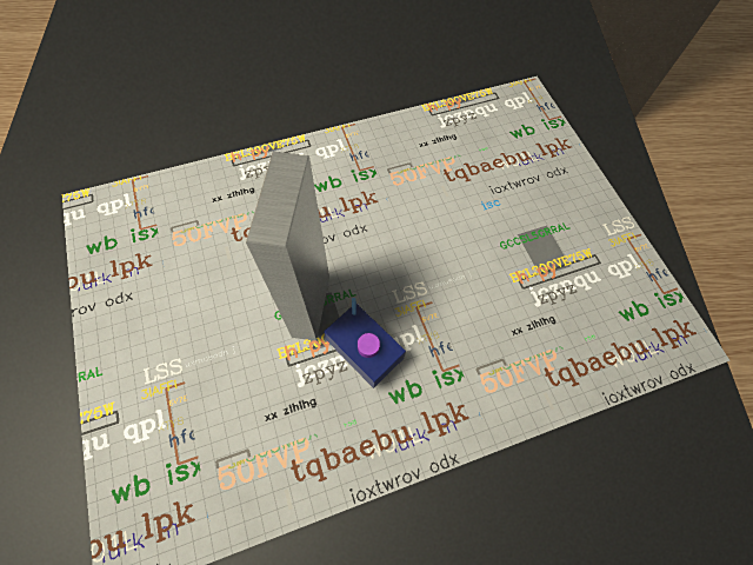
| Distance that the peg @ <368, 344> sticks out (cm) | 1.0 centimetres |
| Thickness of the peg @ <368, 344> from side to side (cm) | 2.0 centimetres |
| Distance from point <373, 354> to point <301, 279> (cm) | 11.3 centimetres |
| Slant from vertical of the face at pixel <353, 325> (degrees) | 90 deg |
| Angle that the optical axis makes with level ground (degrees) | 65 deg |
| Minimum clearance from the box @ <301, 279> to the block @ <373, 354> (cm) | 0.9 centimetres |
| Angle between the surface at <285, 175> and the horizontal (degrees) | 0 deg |
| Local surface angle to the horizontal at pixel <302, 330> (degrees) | 90 deg |
